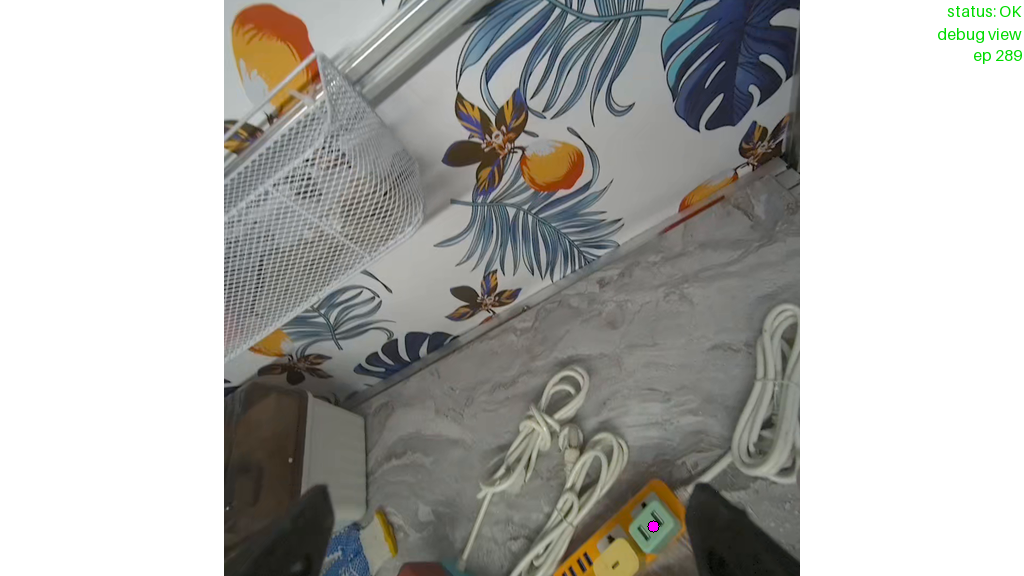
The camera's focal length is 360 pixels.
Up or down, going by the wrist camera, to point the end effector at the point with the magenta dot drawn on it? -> down
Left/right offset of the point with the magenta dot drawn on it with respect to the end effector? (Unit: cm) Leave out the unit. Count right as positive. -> +13.9
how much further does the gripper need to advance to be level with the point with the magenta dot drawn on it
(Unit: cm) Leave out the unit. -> 17.3
